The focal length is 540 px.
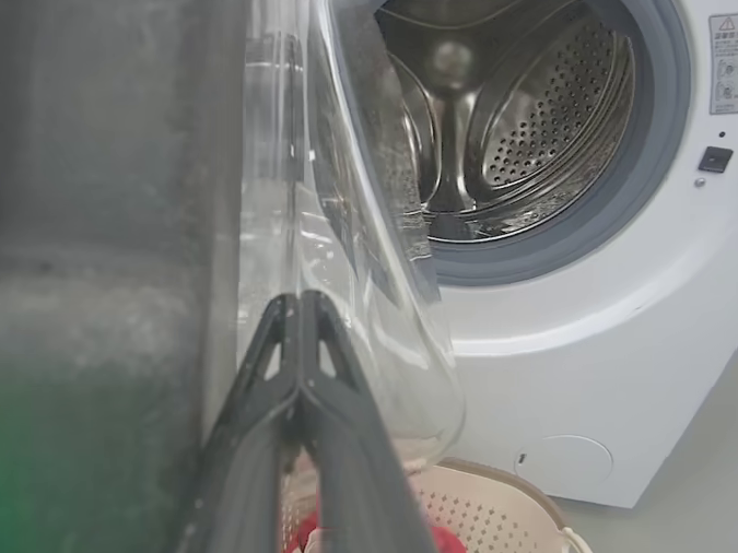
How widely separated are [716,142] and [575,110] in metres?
0.391

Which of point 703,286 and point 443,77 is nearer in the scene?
point 703,286

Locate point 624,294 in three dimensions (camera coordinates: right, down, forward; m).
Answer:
(0.263, 0.019, 0.586)

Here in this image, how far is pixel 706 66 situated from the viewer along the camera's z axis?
47.6cm

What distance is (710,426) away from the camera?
0.939 meters

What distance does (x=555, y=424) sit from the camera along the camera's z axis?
667 millimetres

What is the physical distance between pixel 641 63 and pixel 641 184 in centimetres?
10.8

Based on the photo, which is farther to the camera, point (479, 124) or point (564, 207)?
point (479, 124)

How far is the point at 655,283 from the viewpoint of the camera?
57.2cm

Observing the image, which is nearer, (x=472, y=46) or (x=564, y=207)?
(x=564, y=207)

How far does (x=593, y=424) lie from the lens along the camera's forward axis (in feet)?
2.172

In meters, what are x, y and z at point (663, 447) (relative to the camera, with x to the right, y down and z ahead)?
(0.348, 0.204, 0.673)

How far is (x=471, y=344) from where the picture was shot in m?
0.626

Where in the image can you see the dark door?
(31, 226)

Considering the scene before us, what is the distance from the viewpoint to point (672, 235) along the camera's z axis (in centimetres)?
55.3

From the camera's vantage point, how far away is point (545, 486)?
0.732 m

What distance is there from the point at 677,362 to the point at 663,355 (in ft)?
0.061

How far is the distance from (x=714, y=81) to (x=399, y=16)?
467 mm
